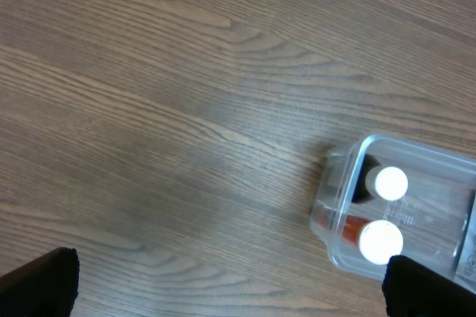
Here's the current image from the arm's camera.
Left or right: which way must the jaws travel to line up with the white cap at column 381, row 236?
Right, that's it.
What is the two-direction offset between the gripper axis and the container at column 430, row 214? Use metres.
To line the gripper up with the container at column 430, row 214 in its own frame, it should move 0.252 m to the right and 0.175 m down.
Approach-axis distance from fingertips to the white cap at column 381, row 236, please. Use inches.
That'd be 5.6 in.
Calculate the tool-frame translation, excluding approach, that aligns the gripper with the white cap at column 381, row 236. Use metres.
Move the gripper 0.130 m to the right and 0.112 m down.
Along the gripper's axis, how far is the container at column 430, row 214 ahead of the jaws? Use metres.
The container at column 430, row 214 is 0.257 m ahead.
